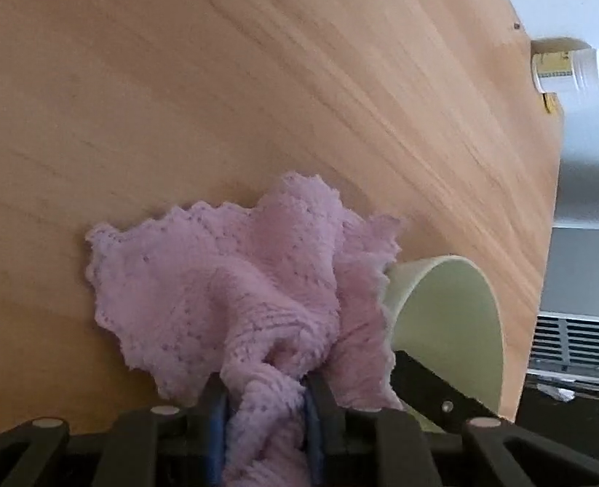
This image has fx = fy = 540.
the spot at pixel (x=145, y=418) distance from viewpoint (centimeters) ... 9.2
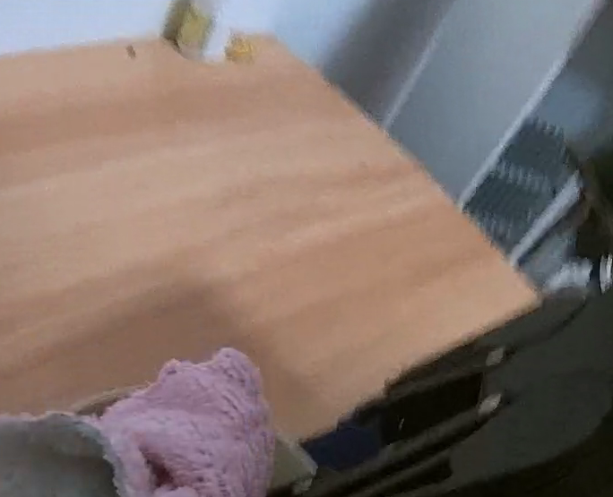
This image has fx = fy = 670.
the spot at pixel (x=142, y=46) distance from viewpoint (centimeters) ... 49.6
